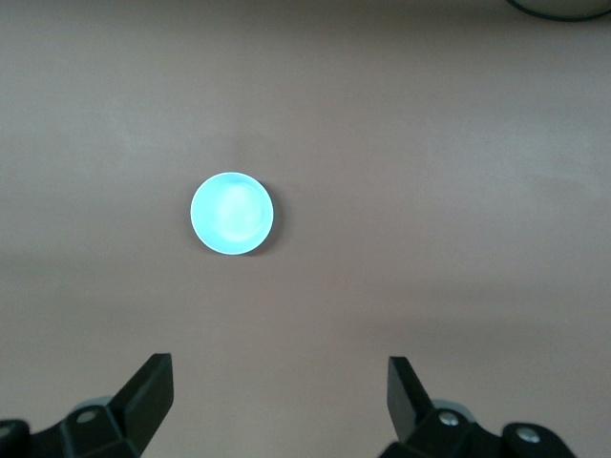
<question>Teleop check — nudging the hand 30 inches forward, would it still be short of the blue bowl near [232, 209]? Answer yes or no.</question>
<answer>No</answer>
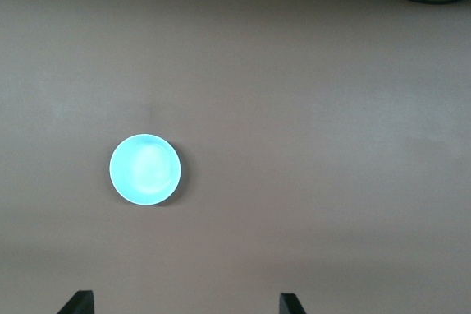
<question>Teleop check — nudging the hand 10 inches forward, would it still be short of the blue bowl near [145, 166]? Answer yes or no.</question>
<answer>Yes</answer>
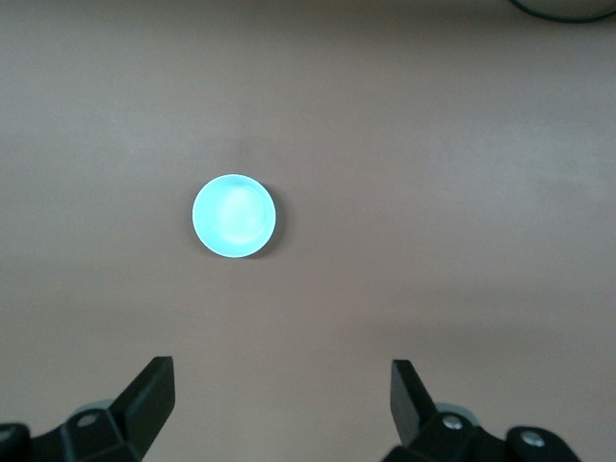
<question>Teleop check — nudging the hand 7.2 inches forward, would it still be short of the blue bowl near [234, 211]? Answer yes or no.</question>
<answer>Yes</answer>
